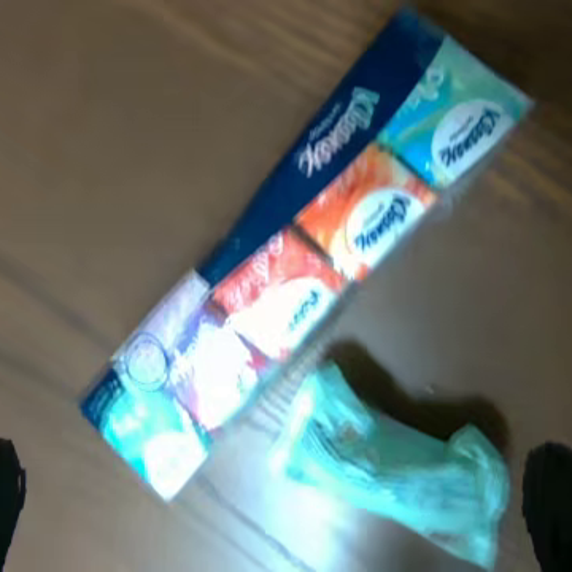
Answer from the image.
<question>If the image were displayed upside down on a monitor, which of the small teal packet seen at (461,110) or the green packet seen at (429,483) would a viewer see further up the screen?
1. the small teal packet
2. the green packet</question>
<answer>2</answer>
<question>Which edge of the photo, left or right, is the small teal packet seen at (461,110) nearer to?
1. right
2. left</question>
<answer>1</answer>
